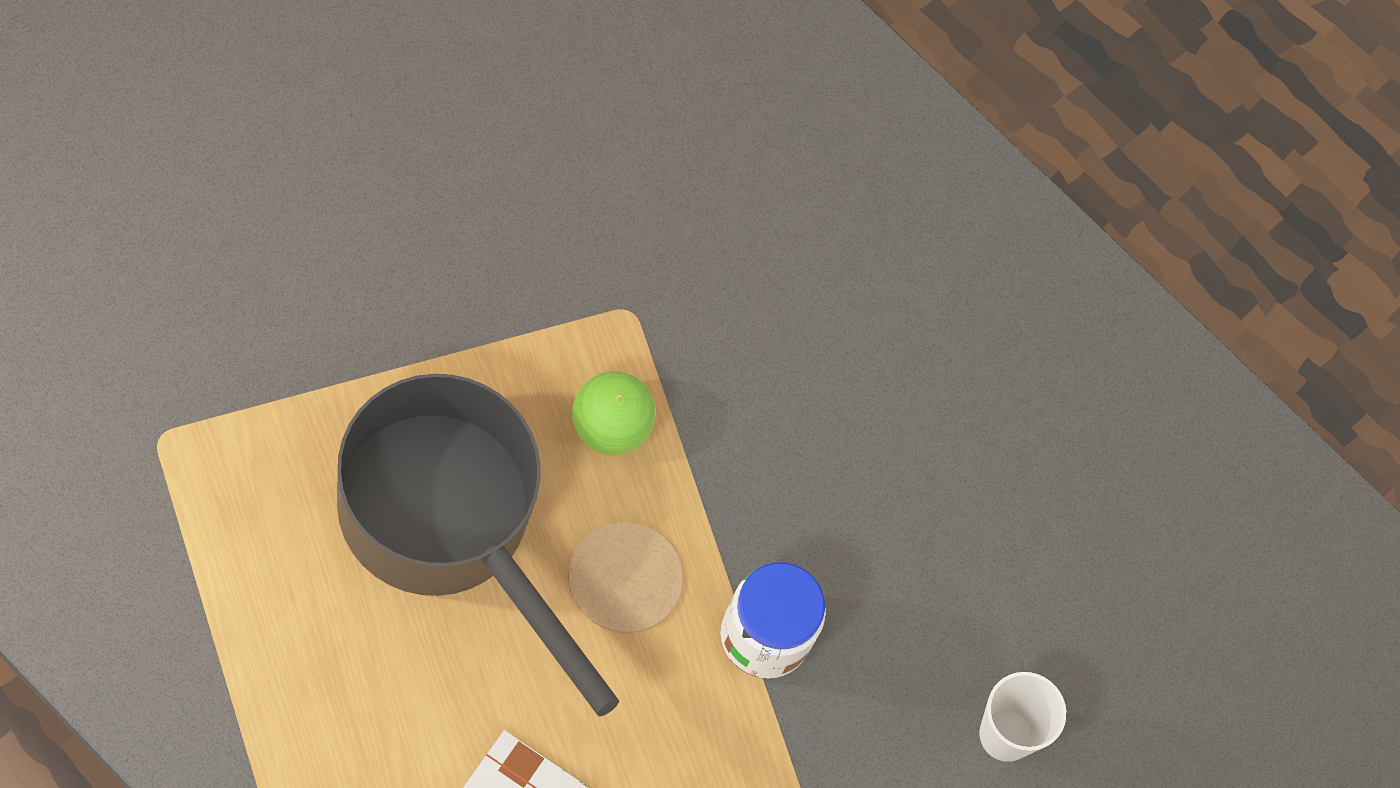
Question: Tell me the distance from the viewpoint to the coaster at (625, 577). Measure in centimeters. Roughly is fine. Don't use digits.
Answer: Three hundred centimetres.

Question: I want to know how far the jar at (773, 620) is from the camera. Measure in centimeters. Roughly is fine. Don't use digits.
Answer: Two hundred ninety centimetres.

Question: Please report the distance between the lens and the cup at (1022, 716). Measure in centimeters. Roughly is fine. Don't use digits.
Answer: Three hundred centimetres.

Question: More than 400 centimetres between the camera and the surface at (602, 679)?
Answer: No.

